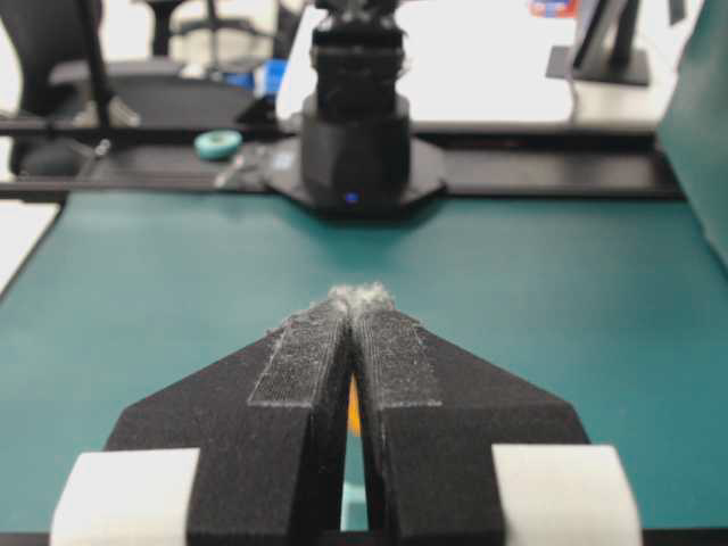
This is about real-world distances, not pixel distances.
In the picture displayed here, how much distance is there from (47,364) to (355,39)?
365 millimetres

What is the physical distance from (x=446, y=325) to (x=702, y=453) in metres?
0.206

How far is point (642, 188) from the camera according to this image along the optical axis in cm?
80.0

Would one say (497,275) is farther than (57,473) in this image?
Yes

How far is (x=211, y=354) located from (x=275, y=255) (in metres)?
0.153

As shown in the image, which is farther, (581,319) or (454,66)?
(454,66)

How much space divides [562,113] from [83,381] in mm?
707

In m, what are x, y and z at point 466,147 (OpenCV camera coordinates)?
(0.129, -0.162, 0.885)

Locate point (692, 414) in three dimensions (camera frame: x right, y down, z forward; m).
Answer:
(0.237, 0.094, 0.526)

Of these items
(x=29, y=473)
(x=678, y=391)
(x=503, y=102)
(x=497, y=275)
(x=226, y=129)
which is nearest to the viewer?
(x=29, y=473)

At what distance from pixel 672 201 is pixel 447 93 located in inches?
14.08

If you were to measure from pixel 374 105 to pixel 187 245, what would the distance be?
8.65 inches

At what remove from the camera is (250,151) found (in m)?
0.834

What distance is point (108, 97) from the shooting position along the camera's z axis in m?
0.903

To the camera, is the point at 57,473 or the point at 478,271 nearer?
the point at 57,473

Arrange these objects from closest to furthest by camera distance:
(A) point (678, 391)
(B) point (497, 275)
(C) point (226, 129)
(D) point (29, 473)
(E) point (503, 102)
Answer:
(D) point (29, 473) < (A) point (678, 391) < (B) point (497, 275) < (C) point (226, 129) < (E) point (503, 102)

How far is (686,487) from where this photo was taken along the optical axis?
47.0 centimetres

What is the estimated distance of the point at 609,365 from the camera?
0.565m

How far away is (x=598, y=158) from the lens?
86.5 cm

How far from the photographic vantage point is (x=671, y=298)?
0.647 metres

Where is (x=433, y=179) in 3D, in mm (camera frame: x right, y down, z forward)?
(78, -109, 772)

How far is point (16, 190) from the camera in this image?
2.525ft

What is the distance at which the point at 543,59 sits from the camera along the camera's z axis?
117.1cm
